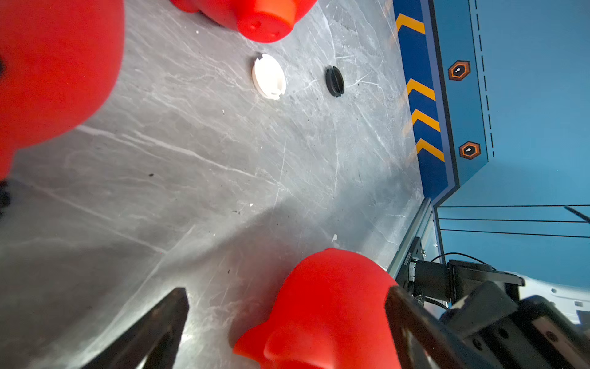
Operator: Would you say the red piggy bank at pixel (326, 326) is left or right of the gripper?
Robot: Right.
